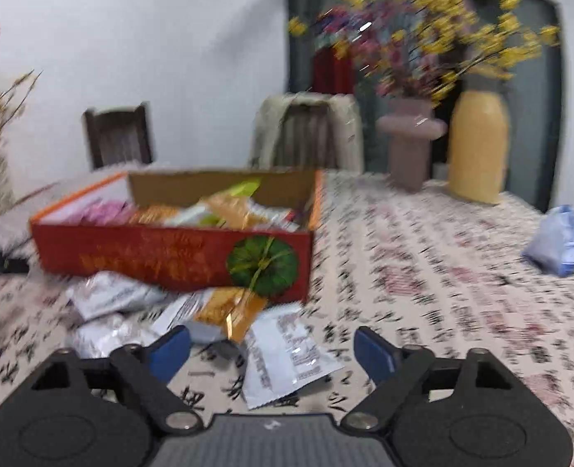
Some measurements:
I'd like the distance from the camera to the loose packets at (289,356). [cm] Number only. 19.7
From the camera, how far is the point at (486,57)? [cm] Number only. 45.9
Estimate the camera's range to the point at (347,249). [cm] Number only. 36.1
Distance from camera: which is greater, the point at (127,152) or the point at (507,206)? point at (127,152)
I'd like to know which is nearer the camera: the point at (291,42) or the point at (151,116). point at (151,116)
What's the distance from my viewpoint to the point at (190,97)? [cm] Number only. 174.3
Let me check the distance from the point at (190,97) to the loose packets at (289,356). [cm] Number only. 191.1
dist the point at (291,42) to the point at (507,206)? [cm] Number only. 181.1
